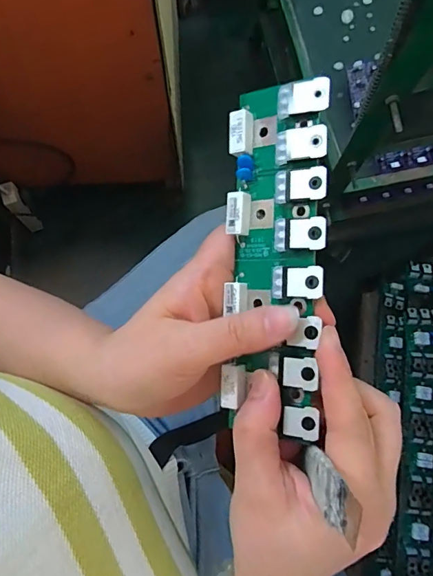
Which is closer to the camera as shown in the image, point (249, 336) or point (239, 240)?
point (249, 336)

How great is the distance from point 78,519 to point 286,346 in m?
0.135

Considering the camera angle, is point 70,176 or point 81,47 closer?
point 81,47

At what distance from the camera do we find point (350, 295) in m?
1.023

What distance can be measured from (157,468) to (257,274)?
0.821ft

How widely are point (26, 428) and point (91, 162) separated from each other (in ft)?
2.699

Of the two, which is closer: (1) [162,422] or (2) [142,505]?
(2) [142,505]

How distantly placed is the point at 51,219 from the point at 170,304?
965 mm

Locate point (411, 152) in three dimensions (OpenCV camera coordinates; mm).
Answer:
(336, -233, 758)

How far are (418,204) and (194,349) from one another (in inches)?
33.46

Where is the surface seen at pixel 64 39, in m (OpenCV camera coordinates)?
(-0.216, -0.353, 0.625)

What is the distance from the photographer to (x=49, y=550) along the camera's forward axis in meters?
0.200

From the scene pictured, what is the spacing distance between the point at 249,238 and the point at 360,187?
594 millimetres

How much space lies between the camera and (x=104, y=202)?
1091 millimetres

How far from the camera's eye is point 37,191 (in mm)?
1002

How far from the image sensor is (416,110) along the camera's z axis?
1.916ft

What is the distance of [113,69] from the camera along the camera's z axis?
2.260 feet

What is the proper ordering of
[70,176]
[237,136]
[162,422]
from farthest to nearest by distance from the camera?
[70,176]
[162,422]
[237,136]

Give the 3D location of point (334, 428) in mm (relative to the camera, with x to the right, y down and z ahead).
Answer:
(53, 63, 196)

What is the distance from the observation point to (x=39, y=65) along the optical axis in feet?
2.215

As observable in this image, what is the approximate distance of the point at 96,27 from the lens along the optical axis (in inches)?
23.94

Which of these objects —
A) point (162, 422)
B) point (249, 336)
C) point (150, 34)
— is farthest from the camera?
point (150, 34)

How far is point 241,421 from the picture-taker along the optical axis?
0.684 feet
